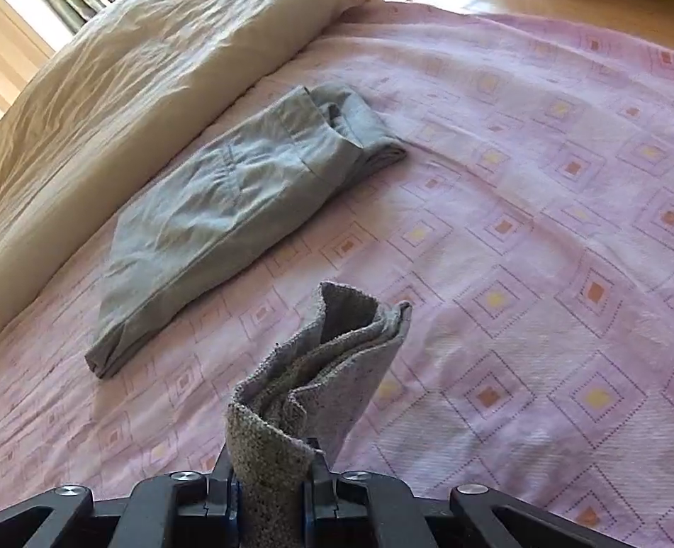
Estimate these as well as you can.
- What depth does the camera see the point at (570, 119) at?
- Roughly 14.0 inches.
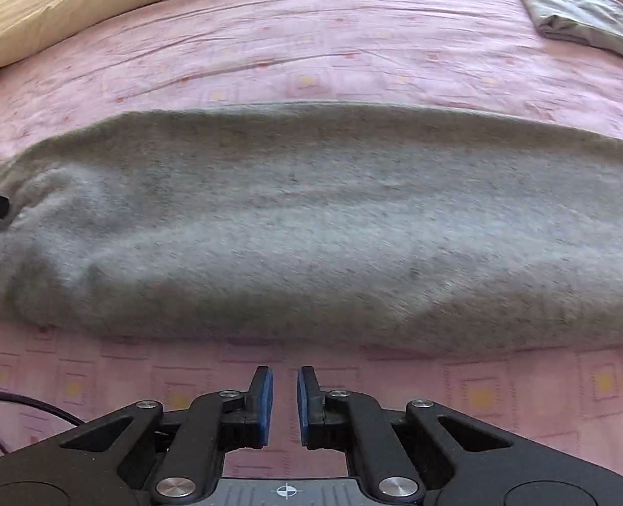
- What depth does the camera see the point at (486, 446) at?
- Roughly 2.7 inches.
